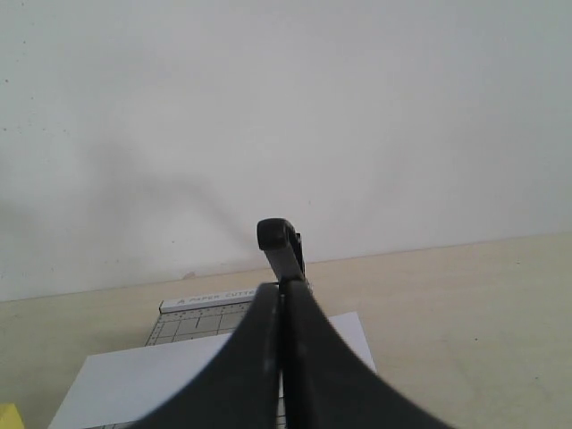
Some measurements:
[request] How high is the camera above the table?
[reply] about 316mm
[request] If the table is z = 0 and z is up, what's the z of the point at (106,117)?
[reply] about 270mm
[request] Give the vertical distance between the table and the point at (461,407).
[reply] about 0mm
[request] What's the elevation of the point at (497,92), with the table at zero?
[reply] about 217mm
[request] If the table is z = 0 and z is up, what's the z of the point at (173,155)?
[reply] about 202mm
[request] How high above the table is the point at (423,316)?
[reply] about 0mm
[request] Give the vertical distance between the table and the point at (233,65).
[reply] about 310mm
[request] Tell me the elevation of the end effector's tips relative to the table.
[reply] about 250mm
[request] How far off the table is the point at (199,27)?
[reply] about 363mm
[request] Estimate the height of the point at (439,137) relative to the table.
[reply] about 169mm
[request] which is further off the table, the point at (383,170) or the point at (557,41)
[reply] the point at (557,41)
